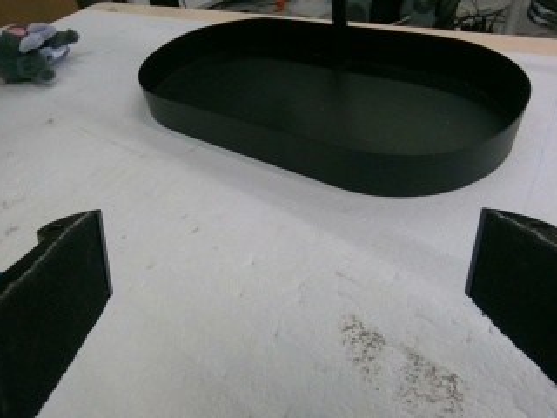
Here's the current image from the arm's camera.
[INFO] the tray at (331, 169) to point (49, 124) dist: 10.6 inches.
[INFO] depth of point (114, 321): 7.0 inches.
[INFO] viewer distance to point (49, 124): 13.0 inches.
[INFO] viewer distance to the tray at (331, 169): 8.8 inches.
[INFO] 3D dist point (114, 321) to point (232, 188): 4.1 inches.
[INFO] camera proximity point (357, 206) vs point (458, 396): Point (458, 396).
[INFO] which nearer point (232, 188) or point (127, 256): Point (127, 256).
